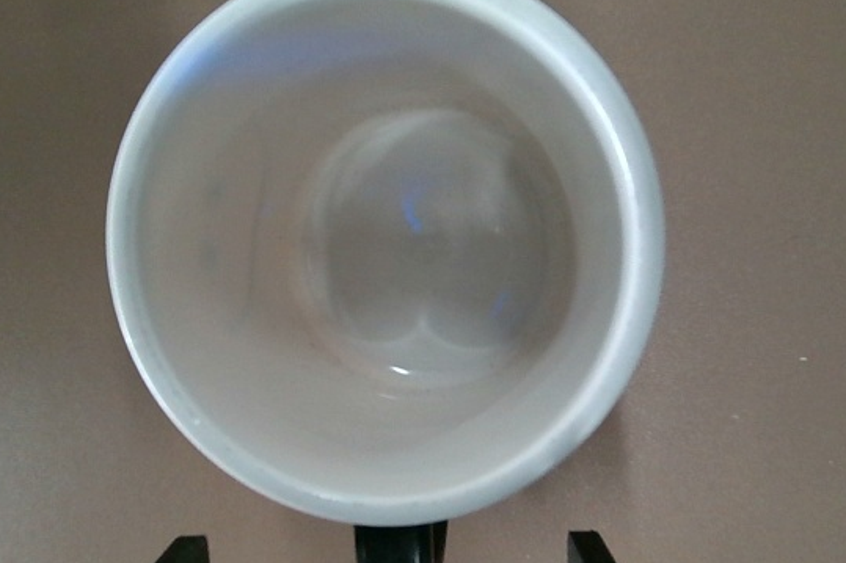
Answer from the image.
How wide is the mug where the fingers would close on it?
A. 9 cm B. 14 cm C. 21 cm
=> A
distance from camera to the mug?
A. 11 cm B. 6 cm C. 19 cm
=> C
